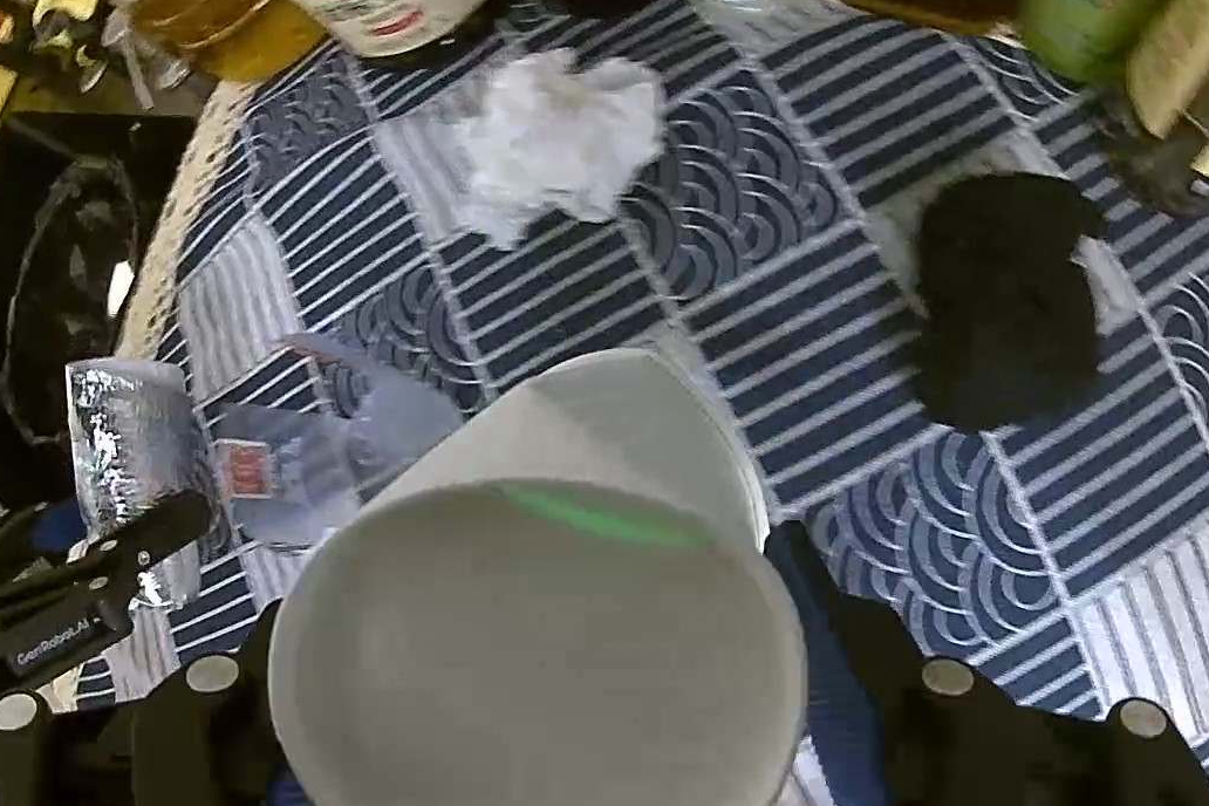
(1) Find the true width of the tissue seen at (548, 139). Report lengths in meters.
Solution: 0.072 meters.
